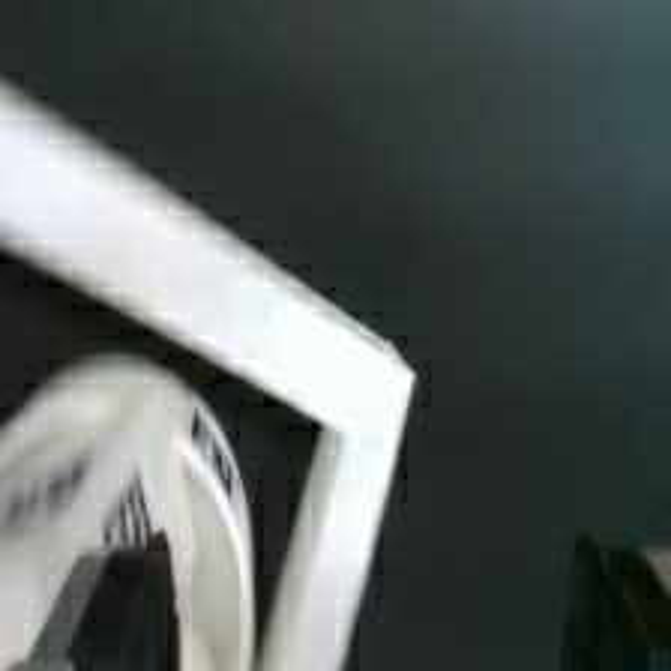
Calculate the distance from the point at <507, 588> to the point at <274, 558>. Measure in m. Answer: They're about 0.11m apart.
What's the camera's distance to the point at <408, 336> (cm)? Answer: Depth: 20cm.
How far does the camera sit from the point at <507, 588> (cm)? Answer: Close to 22cm.
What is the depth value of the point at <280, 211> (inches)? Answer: Roughly 7in.
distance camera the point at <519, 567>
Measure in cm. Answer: Close to 22cm.
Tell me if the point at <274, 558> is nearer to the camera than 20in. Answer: yep
